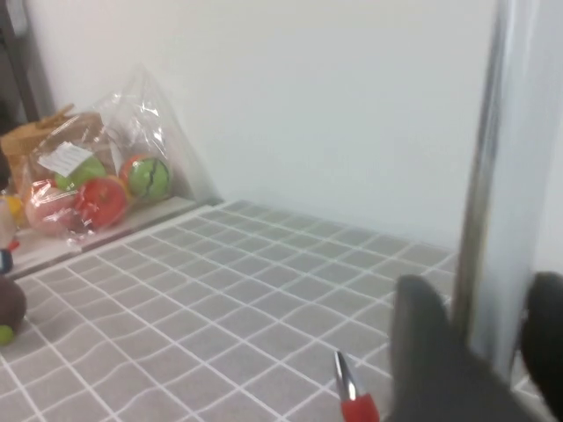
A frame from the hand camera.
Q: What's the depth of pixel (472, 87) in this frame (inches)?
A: 19 in.
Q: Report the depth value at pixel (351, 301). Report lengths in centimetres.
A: 47 cm.
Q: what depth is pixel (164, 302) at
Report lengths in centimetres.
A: 53 cm.
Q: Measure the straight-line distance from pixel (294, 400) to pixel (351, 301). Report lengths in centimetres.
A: 14 cm.
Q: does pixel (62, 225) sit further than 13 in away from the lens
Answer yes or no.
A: Yes.
